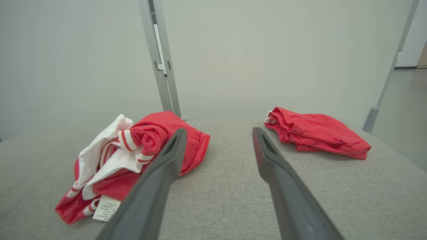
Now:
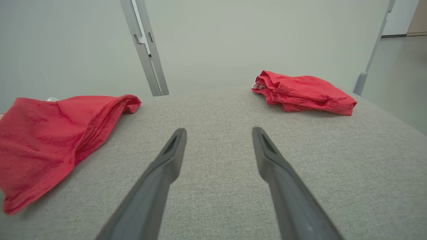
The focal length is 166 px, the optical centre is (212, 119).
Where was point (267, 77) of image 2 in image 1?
[280, 115]
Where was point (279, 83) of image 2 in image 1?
[293, 124]
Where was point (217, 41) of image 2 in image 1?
[231, 72]
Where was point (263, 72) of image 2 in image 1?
[276, 108]
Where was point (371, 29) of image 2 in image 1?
[382, 66]
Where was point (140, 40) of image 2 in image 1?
[159, 67]
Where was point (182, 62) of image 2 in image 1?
[196, 89]
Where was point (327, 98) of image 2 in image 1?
[341, 142]
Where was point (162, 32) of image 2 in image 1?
[180, 61]
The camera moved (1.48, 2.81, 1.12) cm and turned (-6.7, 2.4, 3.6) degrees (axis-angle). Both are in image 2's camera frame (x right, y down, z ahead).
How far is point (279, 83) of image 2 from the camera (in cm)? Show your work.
In image 1: (293, 124)
Lens distortion: small
Corrected for the turn = (293, 124) rotated by (6.7, -2.4, -3.6) degrees = (284, 100)
Parallax in y = 100 - 83 = 17 px
Pixels from centre = 100 - 119 = -19 px
Depth = (focal length · move down - pixels from centre · move ahead) / parallax = (166 · 2.81 - (-19) · 1.12) / 17 = (466.46 - (-21.28)) / 17 = 487.74 / 17 = 28.7 cm
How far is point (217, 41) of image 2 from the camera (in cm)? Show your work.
In image 1: (231, 72)
Lens distortion: small
Corrected for the turn = (231, 72) rotated by (6.7, -2.4, -3.6) degrees = (221, 49)
Parallax in y = 49 - 41 = 8 px, too small to triangulate
Depth ≈ 66.0 cm
